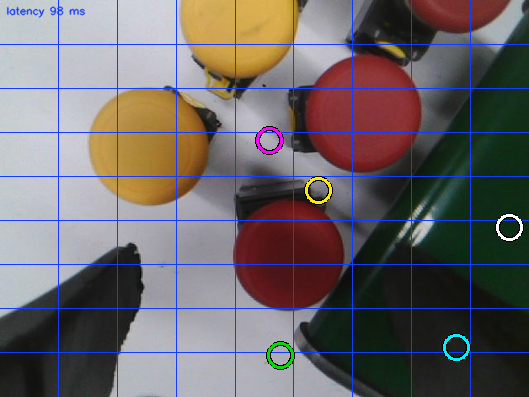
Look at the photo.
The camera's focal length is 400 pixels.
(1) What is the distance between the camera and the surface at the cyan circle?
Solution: about 7.8 centimeters
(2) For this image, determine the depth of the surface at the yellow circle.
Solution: about 21.1 centimeters
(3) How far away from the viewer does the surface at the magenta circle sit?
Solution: about 20.7 centimeters
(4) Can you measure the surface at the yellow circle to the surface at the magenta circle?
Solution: about 3.6 centimeters
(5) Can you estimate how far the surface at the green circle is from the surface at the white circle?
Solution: about 13.5 centimeters
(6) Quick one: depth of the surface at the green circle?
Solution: about 22.2 centimeters
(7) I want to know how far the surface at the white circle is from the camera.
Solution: about 14.5 centimeters
